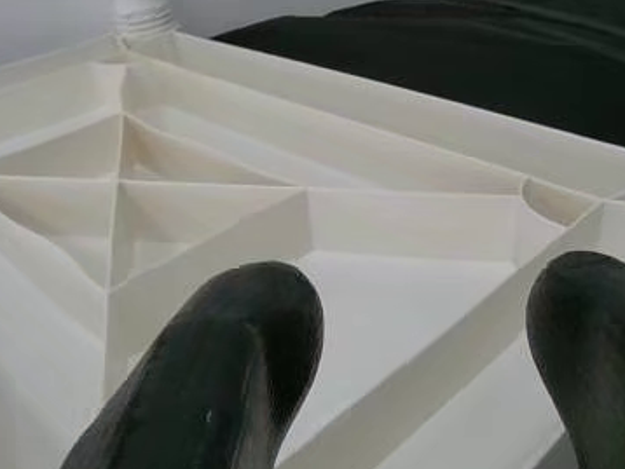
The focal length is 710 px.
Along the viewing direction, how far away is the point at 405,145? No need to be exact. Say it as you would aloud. thirty-five centimetres
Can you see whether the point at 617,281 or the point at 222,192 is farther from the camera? the point at 222,192
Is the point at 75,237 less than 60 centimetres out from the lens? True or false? true
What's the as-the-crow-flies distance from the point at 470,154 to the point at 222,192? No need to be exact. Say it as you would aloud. twelve centimetres
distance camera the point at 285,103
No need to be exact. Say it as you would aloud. forty-one centimetres
